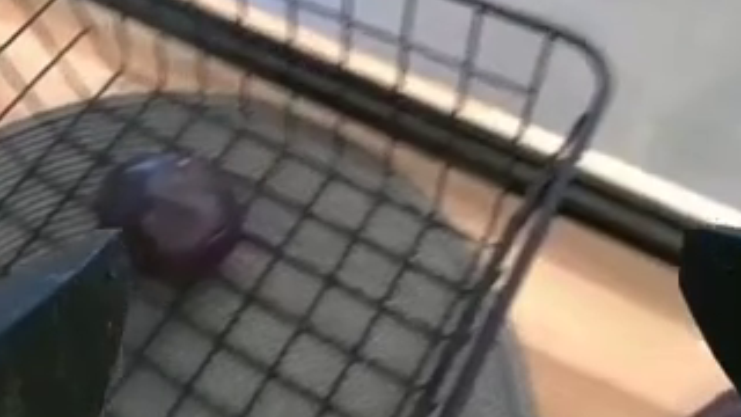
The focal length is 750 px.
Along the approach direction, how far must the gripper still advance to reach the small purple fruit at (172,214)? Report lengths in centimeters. around 19.7cm
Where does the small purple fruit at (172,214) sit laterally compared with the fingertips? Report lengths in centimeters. 8.5cm to the left
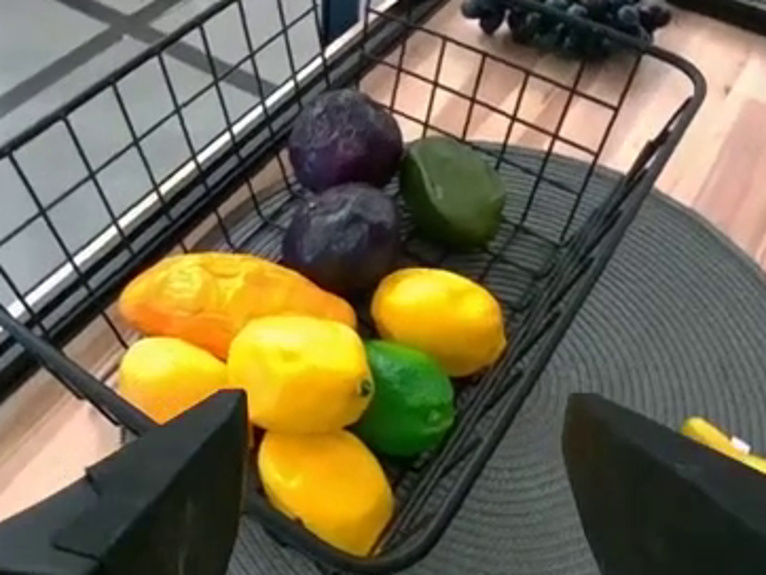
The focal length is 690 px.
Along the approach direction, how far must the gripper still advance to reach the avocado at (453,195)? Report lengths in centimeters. around 29.4cm
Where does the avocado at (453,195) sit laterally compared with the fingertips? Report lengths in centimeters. 4.4cm to the right
